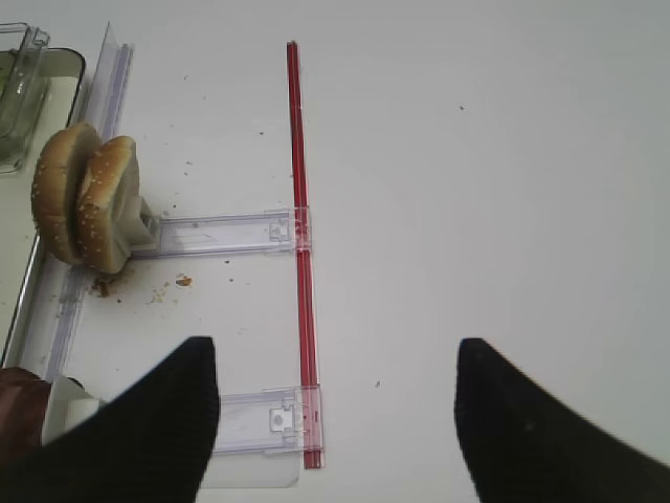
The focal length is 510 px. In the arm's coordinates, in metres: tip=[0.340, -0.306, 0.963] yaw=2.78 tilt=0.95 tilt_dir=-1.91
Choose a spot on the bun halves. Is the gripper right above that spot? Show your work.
Bun halves: pixel (82, 194)
Going straight down, the gripper lands at: (345, 480)
Gap right in the image ~ -0.135 m
Gap up in the image ~ 0.126 m
Image right, in the arm's axes = (cos(yaw), sin(yaw)) = (cos(2.78), sin(2.78)) = (-0.935, 0.354)
Image up, in the arm's axes = (-sin(yaw), cos(yaw)) = (-0.354, -0.935)
Move = gap right * image right + gap up * image up = -0.135 * (-0.935, 0.354) + 0.126 * (-0.354, -0.935) = (0.082, -0.166) m
Target = tip + move = (0.340, -0.306) + (0.082, -0.166) = (0.422, -0.472) m
Distance to move = sqrt(0.082**2 + (-0.166)**2) = 0.185 m
Lined up (within 0.02 m)? 0.185 >= 0.02, so no
